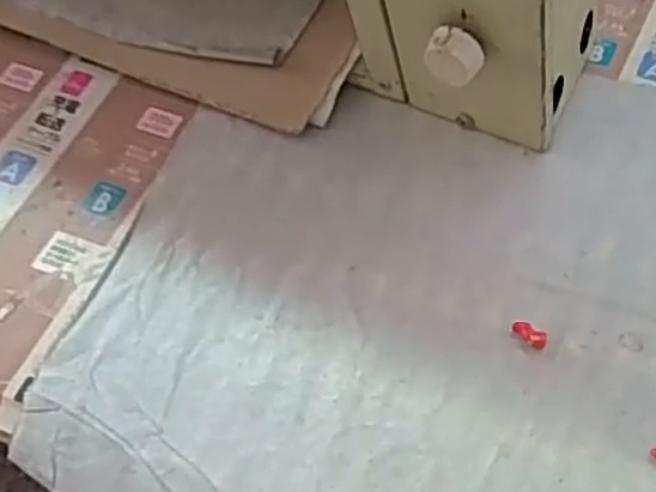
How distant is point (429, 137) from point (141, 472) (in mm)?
222

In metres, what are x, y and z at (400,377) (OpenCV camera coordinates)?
(0.035, 0.063, 0.381)

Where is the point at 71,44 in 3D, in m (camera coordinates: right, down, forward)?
(-0.139, -0.113, 0.534)

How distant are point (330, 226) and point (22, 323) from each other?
15.8 centimetres

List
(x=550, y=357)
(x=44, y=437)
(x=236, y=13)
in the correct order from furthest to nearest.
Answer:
(x=236, y=13) → (x=44, y=437) → (x=550, y=357)

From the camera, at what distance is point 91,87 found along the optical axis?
1.702 feet

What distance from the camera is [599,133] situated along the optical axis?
0.423 metres

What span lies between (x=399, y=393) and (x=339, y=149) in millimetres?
146

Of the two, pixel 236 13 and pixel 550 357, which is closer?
pixel 550 357

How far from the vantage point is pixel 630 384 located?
13.71 inches

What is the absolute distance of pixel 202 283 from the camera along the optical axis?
0.430 metres

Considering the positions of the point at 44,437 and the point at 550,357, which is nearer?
the point at 550,357

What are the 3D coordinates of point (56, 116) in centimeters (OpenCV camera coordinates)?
(-14.2, -6.9, 51.1)

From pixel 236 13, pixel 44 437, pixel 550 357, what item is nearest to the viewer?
pixel 550 357

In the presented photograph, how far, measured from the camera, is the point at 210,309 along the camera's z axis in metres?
0.422

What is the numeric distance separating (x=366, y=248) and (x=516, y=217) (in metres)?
0.079

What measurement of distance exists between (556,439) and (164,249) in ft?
0.732

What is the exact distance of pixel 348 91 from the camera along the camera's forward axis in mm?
469

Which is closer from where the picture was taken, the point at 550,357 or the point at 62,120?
the point at 550,357

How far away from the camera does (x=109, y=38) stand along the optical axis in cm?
52.4

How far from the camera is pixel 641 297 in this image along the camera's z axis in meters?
0.370

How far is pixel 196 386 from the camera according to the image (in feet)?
1.327

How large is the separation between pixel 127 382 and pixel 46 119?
0.576 ft
